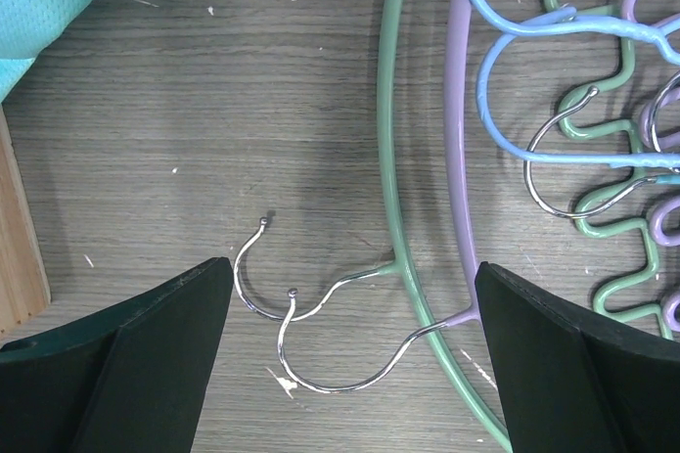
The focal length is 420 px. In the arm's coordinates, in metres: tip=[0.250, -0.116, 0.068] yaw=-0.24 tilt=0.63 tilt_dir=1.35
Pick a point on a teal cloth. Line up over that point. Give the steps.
Teal cloth: at (5, 18)
Where the gripper would land: (354, 230)
Error right in the image ≈ -0.085 m
Error up in the image ≈ 0.078 m
Image right, in the arm's axes = (cos(yaw), sin(yaw)) = (cos(-0.24), sin(-0.24)) = (0.971, -0.238)
Image up, in the arm's axes = (-sin(yaw), cos(yaw)) = (0.238, 0.971)
Move = error right · image right + error up · image up = -0.085 · (0.971, -0.238) + 0.078 · (0.238, 0.971) = (-0.064, 0.096) m
New position = tip + move = (0.250, -0.116) + (-0.064, 0.096) = (0.186, -0.020) m
Distance to move = √((-0.064)² + 0.096²) = 0.115 m
Lined up already (within 0.02 m)? 0.115 ≥ 0.02, so no
